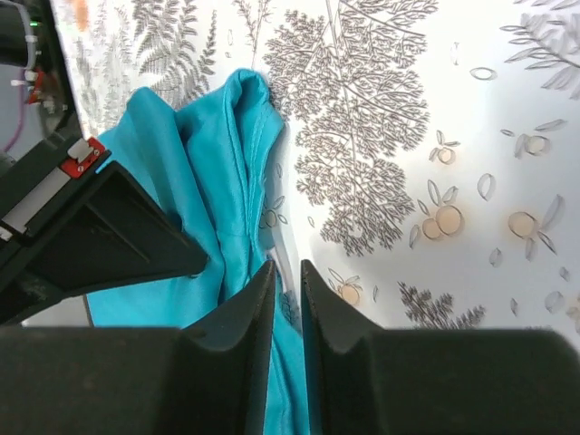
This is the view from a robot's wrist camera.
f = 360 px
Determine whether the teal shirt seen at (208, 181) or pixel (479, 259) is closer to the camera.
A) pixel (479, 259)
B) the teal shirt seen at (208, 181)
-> A
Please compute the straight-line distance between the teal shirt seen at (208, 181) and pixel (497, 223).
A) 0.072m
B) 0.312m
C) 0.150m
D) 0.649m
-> C
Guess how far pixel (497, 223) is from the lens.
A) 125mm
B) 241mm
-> A
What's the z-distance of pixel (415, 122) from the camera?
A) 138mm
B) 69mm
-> A
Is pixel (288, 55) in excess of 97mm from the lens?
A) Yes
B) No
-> A
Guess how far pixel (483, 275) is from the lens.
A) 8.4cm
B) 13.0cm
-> B
